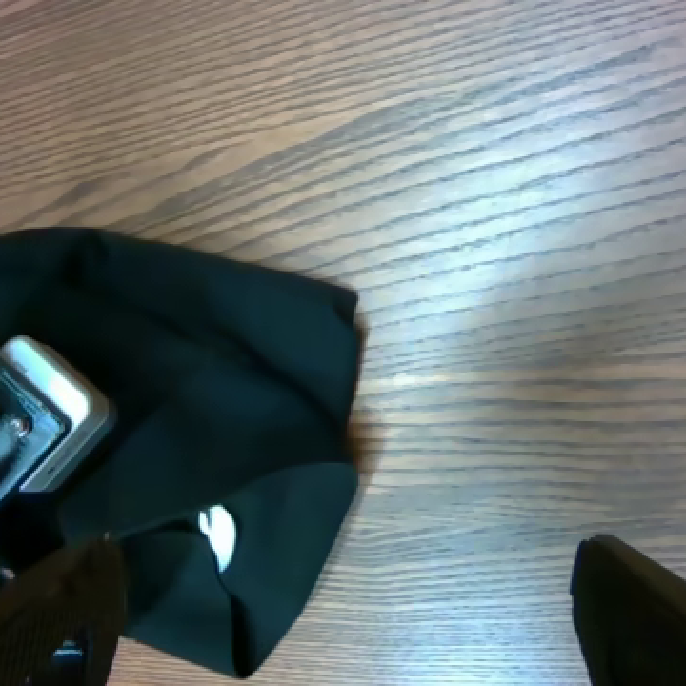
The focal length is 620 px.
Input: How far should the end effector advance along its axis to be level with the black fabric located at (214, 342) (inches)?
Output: Around 8.0 inches forward.
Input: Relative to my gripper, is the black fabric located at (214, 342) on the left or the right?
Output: The answer is left.
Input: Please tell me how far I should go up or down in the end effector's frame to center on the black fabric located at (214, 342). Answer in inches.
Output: Shift 2.2 inches down.
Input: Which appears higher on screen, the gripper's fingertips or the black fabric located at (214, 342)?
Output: In the picture, the black fabric located at (214, 342) appears higher than the gripper's fingertips.
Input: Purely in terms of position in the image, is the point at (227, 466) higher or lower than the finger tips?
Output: In the image, the point at (227, 466) appears higher than the finger tips.
